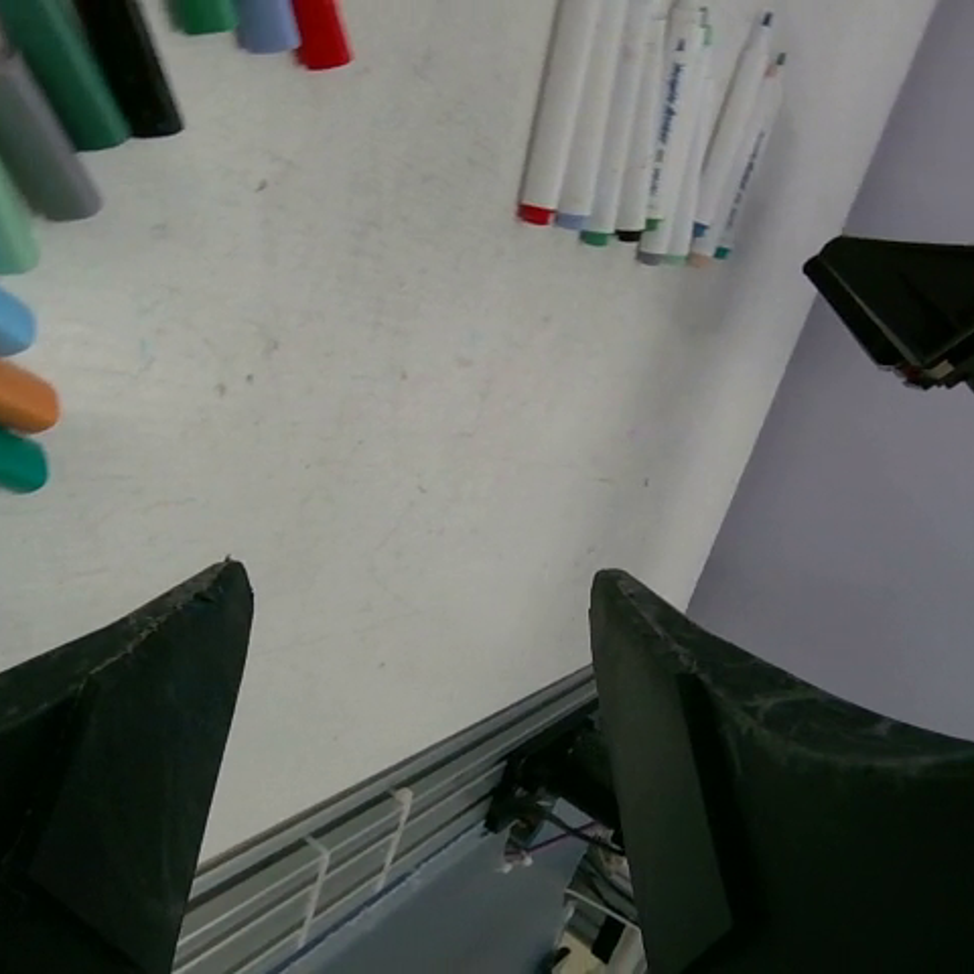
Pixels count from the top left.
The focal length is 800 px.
Projected onto the approach axis, the distance from the fingertips to the white pen at x=538, y=167 comes to 20cm.
To line up with the white pen at x=538, y=167, the gripper must shift right.
